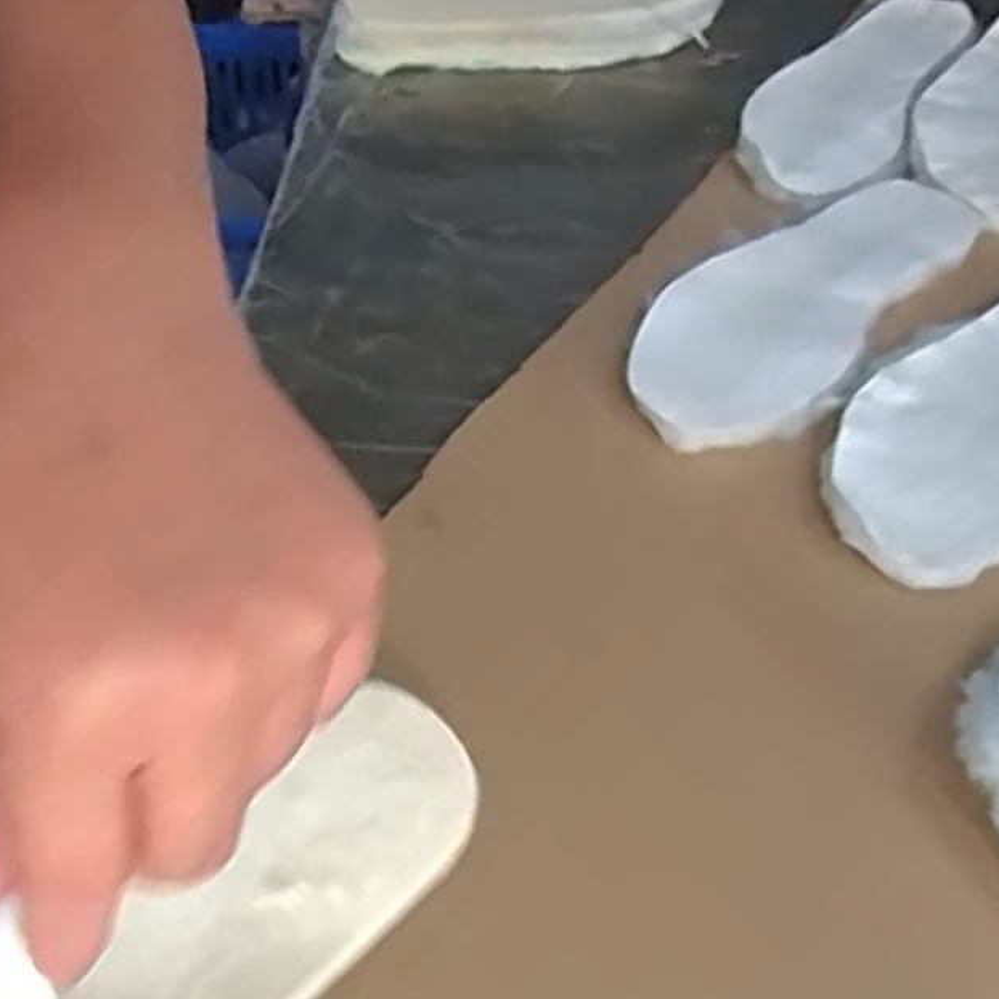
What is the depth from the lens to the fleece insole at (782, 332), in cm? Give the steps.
Edges: (639, 409), (979, 220)
Real size across the view ≈ 19.3 cm
Size in the image = sqrt((979 - 639)^2 + (409 - 220)^2) = 389 px
Focal length ≈ 1260 px
Distance from the camera = focal length * real size / size in the image = 1260 * 19.3 / 389 = 62.5 cm
